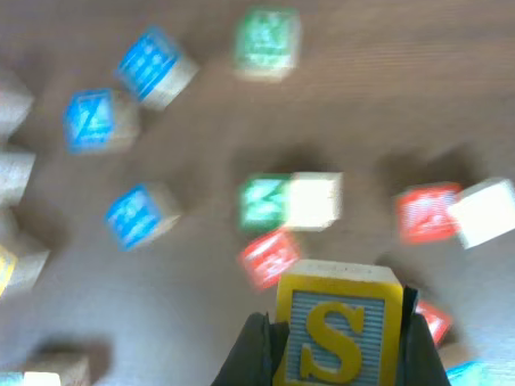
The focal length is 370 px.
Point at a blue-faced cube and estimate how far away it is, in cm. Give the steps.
Location: (156, 71)
Opposite edges: (131, 93), (177, 47)
Size in pixels = √((177 - 131)² + (93 - 47)²) = 65 px
Actual size ≈ 4.4 cm
Depth = focal length · actual size / size in pixels = 370 · 4.4 / 65 = 25.0 cm
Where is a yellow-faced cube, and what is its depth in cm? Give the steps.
Location: (338, 297)
Opposite edges: (290, 328), (398, 338)
Size in pixels = √((398 - 290)² + (338 - 328)²) = 108 px
Actual size ≈ 2.4 cm
Depth = focal length · actual size / size in pixels = 370 · 2.4 / 108 = 8.2 cm
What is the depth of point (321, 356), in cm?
6.8
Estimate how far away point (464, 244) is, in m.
0.26
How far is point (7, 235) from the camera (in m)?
0.29
